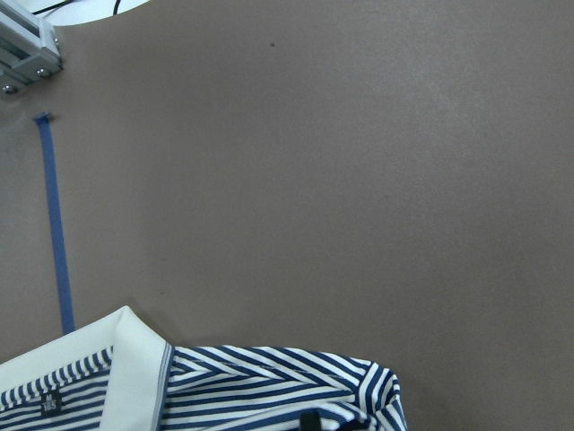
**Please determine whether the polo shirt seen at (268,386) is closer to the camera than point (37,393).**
Yes

